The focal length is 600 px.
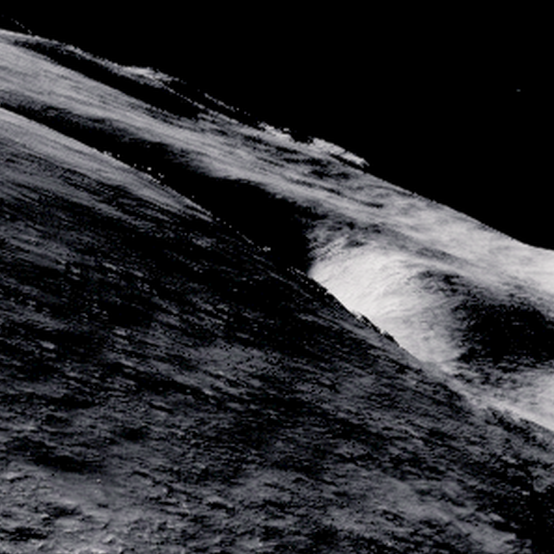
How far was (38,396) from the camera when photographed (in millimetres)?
11444

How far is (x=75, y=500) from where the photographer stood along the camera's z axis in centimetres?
930

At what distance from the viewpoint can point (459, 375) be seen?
63659mm

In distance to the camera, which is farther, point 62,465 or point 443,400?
point 443,400

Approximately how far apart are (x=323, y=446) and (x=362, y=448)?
1.85 meters

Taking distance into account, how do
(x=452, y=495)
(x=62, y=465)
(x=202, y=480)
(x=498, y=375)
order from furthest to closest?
(x=498, y=375), (x=452, y=495), (x=202, y=480), (x=62, y=465)

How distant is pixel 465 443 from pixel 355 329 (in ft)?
31.6

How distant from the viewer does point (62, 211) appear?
22097 mm

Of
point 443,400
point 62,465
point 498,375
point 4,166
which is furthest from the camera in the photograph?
point 498,375

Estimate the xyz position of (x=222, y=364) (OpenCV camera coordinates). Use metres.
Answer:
(-1.35, 2.50, 17.18)

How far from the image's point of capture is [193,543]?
9.56 metres

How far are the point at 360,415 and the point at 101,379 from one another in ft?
29.7

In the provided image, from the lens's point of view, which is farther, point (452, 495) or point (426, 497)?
point (452, 495)

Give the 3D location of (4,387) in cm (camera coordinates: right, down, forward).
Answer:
(-446, 191, 1123)

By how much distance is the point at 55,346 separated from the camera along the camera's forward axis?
1348 cm

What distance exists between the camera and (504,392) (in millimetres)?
64091

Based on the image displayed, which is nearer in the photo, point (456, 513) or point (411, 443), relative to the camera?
point (456, 513)

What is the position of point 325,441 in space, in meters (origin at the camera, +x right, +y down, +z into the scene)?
(1.40, 4.46, 16.00)

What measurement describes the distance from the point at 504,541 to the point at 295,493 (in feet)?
24.5

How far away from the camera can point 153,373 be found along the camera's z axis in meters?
14.5

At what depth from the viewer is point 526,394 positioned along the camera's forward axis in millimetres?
66604

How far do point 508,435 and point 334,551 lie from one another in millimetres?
18660

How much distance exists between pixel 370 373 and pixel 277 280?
783 centimetres
